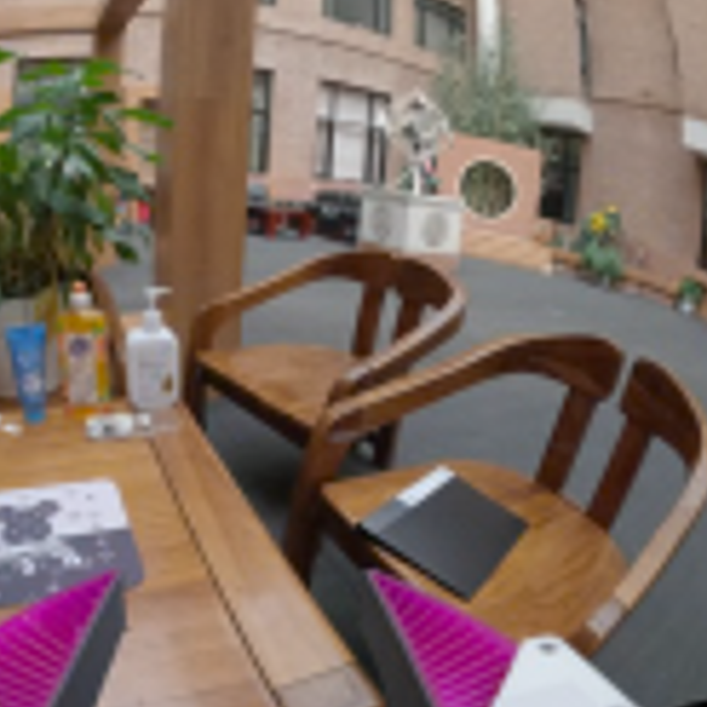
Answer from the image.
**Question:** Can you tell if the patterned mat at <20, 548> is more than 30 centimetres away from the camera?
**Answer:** yes

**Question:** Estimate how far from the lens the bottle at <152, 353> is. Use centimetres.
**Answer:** 75.9 centimetres

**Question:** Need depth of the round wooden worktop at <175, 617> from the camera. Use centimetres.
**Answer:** 40.3 centimetres

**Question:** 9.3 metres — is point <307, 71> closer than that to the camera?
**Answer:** yes

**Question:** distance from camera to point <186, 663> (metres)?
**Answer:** 0.355 metres

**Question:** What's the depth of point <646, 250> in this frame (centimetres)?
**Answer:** 689.9 centimetres

